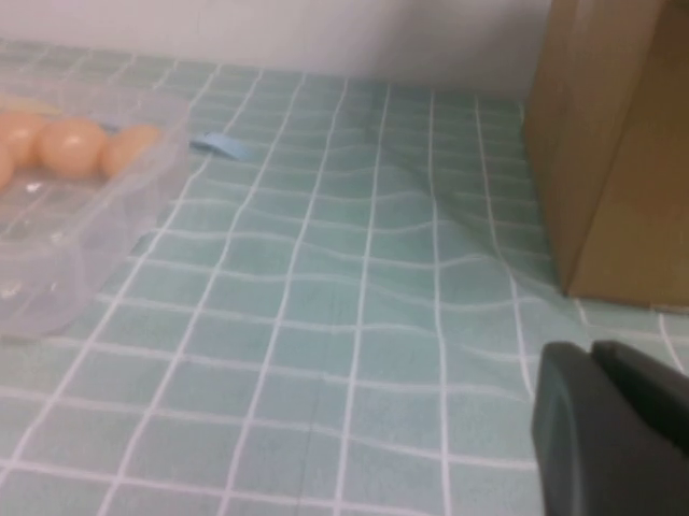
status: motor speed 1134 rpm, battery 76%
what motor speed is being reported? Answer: 1134 rpm
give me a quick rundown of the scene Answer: A pale green cloth with a white grid pattern covers the surface, with a pale wall behind it. A clear plastic container with rounded orange items is on the left, and a brown box stands on the right. A small light blue item lies near the container, and a dark gripper part shows at the lower right.
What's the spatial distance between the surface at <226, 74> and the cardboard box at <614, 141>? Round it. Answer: About 48 cm apart.
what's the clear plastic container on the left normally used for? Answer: holding or storing items
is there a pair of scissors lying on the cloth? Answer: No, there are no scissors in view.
